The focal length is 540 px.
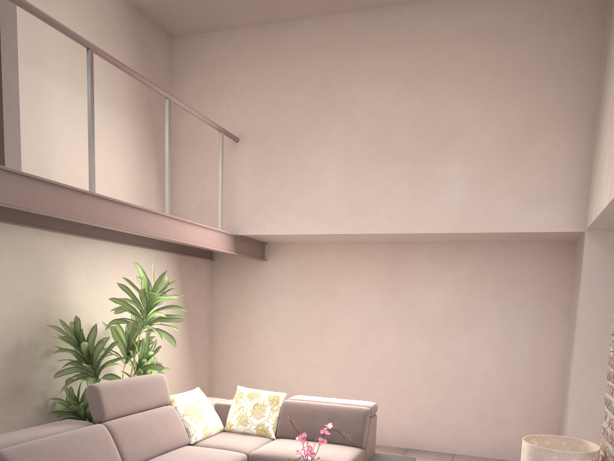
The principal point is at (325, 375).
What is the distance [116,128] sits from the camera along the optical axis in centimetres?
503

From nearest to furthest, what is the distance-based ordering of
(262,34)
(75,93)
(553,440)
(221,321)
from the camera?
(553,440) < (75,93) < (262,34) < (221,321)

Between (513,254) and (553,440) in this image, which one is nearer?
(553,440)

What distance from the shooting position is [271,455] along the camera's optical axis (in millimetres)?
4165

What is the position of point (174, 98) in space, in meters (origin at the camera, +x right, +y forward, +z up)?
(-1.25, 4.50, 2.29)

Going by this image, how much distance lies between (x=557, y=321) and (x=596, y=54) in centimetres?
230

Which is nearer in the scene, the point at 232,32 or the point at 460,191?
the point at 460,191

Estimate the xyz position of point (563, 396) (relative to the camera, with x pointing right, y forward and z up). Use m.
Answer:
(2.31, 5.26, -0.20)

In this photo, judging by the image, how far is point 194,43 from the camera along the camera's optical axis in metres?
5.62

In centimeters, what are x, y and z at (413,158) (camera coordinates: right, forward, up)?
(81, 503, 201)

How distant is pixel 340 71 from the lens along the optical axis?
5161 mm

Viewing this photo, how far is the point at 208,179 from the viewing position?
5727 millimetres

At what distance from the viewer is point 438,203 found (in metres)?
5.00

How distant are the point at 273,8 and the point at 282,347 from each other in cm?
336

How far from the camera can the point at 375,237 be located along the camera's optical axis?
548cm

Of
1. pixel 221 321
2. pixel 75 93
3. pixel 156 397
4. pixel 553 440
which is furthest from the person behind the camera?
pixel 221 321

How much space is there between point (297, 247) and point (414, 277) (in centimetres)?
140

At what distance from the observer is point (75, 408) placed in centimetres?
436

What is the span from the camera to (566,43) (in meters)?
4.53

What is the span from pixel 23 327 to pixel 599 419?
4.74 metres

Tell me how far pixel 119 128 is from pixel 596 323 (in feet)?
15.2

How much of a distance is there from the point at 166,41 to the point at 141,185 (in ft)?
5.18

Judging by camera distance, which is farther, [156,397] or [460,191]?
[460,191]
